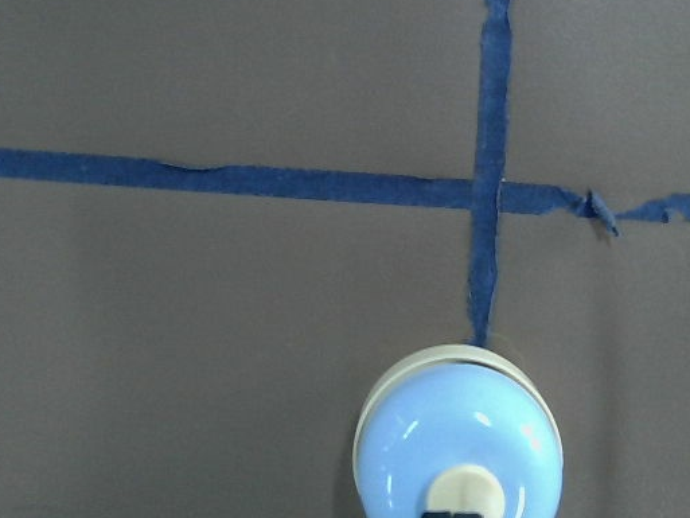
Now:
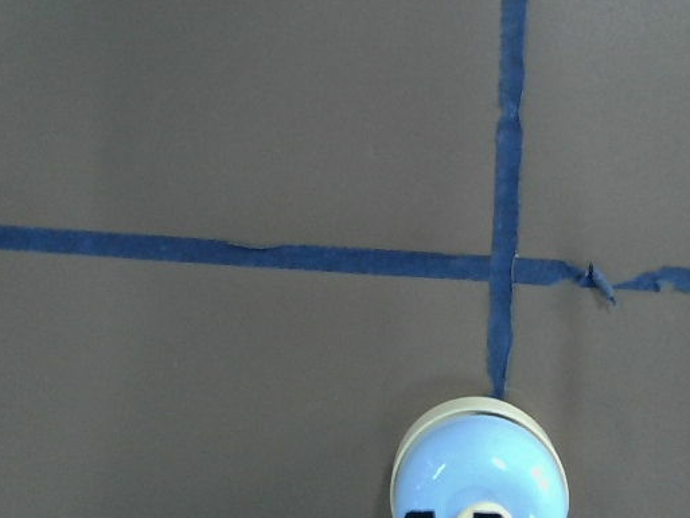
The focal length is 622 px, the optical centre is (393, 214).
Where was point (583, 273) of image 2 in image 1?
[580, 201]
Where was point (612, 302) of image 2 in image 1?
[614, 233]
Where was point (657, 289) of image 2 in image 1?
[665, 220]
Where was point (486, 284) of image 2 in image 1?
[467, 213]
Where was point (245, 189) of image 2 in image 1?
[183, 99]
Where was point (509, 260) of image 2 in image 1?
[494, 185]
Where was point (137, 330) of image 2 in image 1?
[53, 266]
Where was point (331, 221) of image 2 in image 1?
[286, 138]
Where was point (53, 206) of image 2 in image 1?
out of view
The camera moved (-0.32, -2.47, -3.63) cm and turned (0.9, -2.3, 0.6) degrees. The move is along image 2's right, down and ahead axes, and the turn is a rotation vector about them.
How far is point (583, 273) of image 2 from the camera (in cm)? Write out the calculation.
Match in image 1: (580, 201)
Lens distortion: small
Without the rotation = (580, 201) rotated by (-0.9, 2.3, -0.6) degrees = (607, 209)
Disparity in y = 209 - 273 = -64 px
Pixels from centre = 209 - 214 = -5 px
Depth = (focal length * move down - pixels from centre * move ahead) / disparity = (622 * (-2.47) - (-5) * (-3.63)) / (-64) = (-1536.34 - 18.15) / (-64) = -1554.49 / (-64) = 24.3 cm
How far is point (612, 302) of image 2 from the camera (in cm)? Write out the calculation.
Match in image 1: (614, 233)
Lens distortion: small
Without the rotation = (614, 233) rotated by (-0.9, 2.3, -0.6) degrees = (643, 241)
Disparity in y = 241 - 302 = -61 px
Pixels from centre = 241 - 214 = 27 px
Depth = (focal length * move down - pixels from centre * move ahead) / disparity = (622 * (-2.47) - 27 * (-3.63)) / (-61) = (-1536.34 - (-98.01)) / (-61) = -1438.33 / (-61) = 23.6 cm
